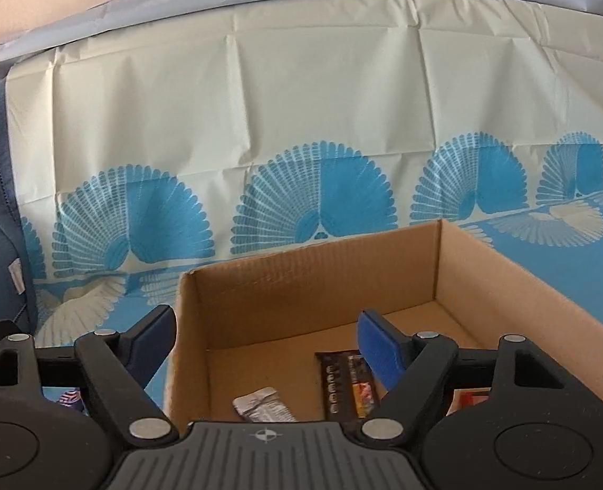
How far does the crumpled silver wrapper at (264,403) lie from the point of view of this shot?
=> It's 32.7 cm away.
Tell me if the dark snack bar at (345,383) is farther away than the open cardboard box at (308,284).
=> No
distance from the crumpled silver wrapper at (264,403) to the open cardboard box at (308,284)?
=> It's about 13.0 cm.
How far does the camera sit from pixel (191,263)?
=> It's 58.8 cm away.
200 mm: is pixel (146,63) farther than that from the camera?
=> Yes
